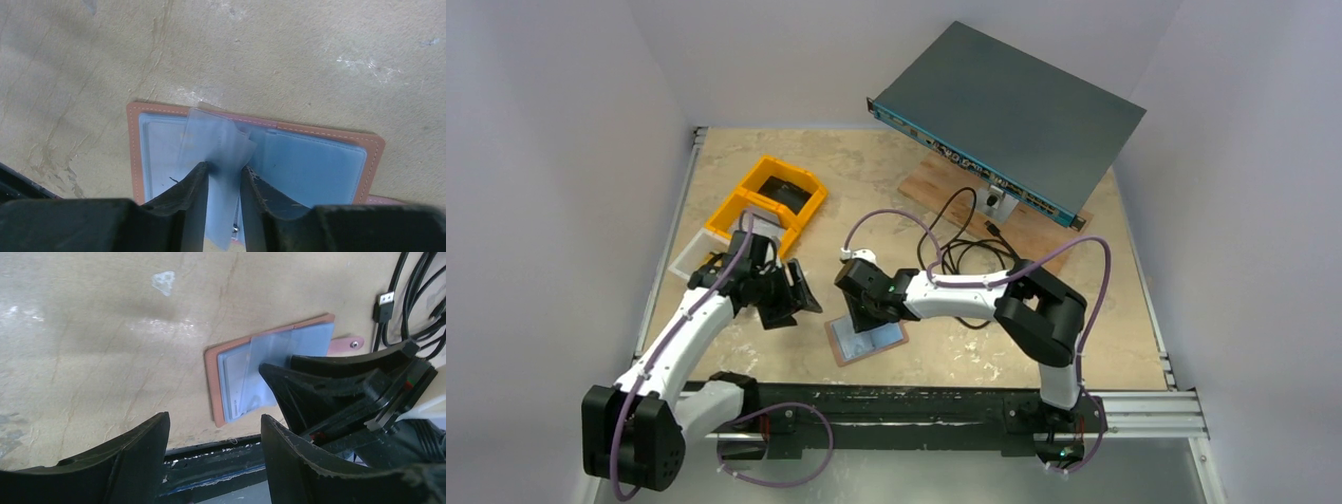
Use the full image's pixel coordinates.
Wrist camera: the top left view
end effector advance needed to reach the thin pale card near column 218, row 139 (inches)	0.4
the card holder near column 315, row 157 lateral offset from jaws (inches)	2.1 right
lens-to-card holder near column 315, row 157 distance (inches)	5.2
